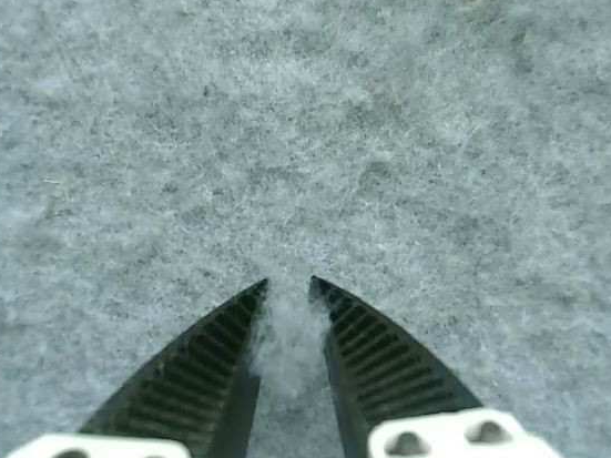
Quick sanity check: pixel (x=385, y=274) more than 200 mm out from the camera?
no
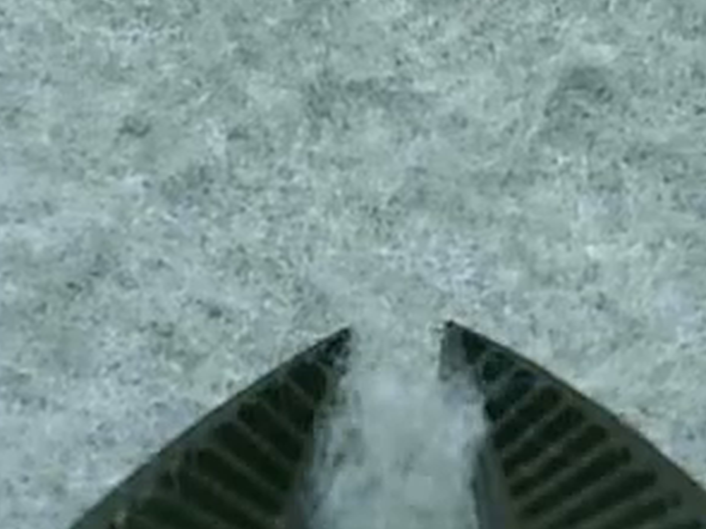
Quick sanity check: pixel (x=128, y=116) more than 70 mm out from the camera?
yes
